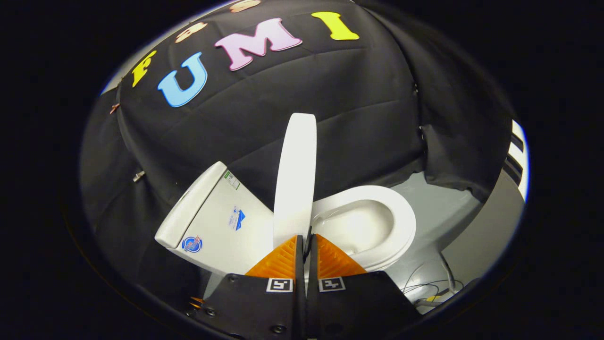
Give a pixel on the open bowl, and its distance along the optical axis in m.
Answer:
(358, 229), 0.539 m

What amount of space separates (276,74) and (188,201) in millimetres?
649

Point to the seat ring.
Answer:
(398, 222)

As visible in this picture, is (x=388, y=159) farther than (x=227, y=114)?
Yes

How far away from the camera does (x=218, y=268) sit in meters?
0.258

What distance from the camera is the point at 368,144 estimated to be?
2.540 feet

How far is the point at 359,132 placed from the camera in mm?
733

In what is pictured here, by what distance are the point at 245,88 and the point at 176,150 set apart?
21.92 inches

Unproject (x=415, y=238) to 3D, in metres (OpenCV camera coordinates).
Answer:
(0.628, 0.407, 0.654)

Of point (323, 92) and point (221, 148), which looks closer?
point (323, 92)

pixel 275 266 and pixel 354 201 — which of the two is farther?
pixel 354 201

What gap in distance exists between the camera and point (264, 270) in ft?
0.270

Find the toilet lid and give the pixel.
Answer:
(296, 179)

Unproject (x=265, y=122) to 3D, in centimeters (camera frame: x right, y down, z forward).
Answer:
(-18.6, -28.4, 65.2)

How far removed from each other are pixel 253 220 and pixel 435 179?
3.932ft

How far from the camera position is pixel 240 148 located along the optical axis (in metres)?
0.704

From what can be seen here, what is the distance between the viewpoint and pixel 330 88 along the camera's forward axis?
594mm

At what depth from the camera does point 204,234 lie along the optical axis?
0.280 m

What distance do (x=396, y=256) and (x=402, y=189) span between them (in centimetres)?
83.6

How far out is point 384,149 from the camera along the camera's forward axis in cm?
80.2
